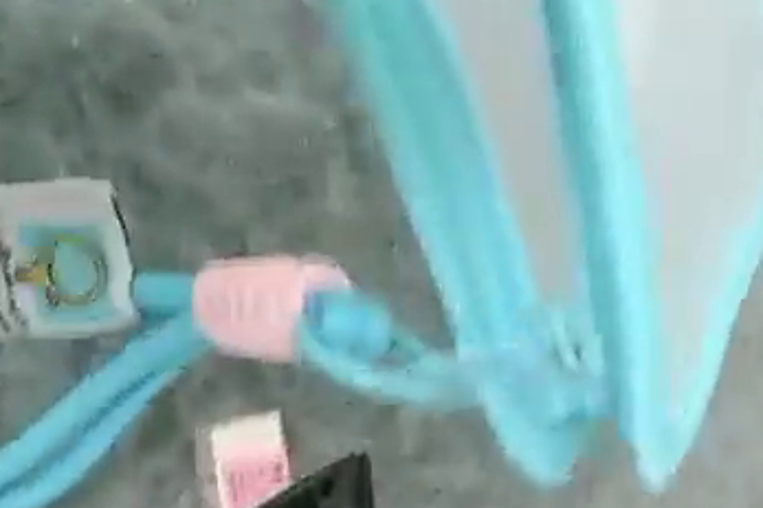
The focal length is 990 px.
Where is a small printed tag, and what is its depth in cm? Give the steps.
Location: (42, 245)
Edge pixels: (24, 183), (50, 337)
Span in pixels = √((50 - 24)² + (337 - 183)²) = 156 px
Physical span ≈ 3.1 cm
Depth = focal length · physical span / span in pixels = 990 · 3.1 / 156 = 19.7 cm
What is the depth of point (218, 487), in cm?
20.9
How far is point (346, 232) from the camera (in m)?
0.23
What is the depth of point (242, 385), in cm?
22.0
